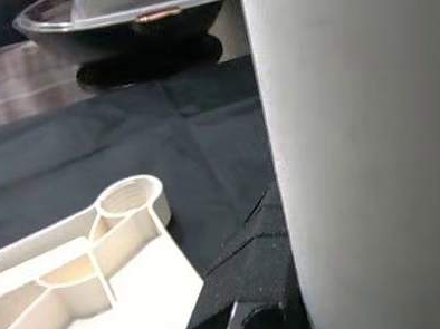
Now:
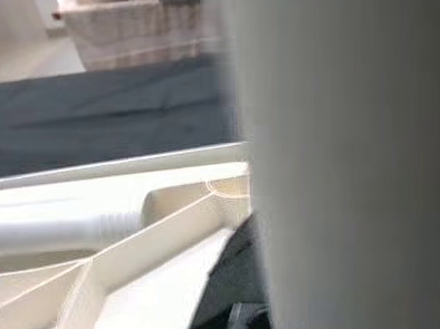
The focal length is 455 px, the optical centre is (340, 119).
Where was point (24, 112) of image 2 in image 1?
out of view
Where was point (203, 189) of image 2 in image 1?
[31, 284]
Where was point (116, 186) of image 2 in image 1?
out of view
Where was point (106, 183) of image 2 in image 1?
out of view
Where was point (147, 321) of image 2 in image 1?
out of view
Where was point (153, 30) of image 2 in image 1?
out of view
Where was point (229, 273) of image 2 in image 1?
on the gripper
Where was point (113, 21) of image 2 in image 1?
out of view
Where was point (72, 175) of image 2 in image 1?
out of view
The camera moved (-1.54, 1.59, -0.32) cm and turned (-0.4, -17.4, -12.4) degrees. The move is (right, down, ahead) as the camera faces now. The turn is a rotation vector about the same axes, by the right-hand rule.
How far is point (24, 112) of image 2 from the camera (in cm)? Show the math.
In image 1: out of view, so can't triangulate
Estimated depth ≈ 52.6 cm
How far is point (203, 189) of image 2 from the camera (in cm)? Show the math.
In image 1: (31, 284)
Lens distortion: small
With the camera's turn undone = (31, 284) rotated by (0.4, 17.4, 12.4) degrees = (180, 211)
Disparity in x = 180 - 203 = -23 px
Pixels from centre = 180 - 340 = -160 px
Depth = (focal length · move right - pixels from centre · move ahead) / disparity = (455 · (-1.54) - (-160) · (-0.32)) / (-23) = (-700.7 - 51.2) / (-23) = -751.9 / (-23) = 32.7 cm
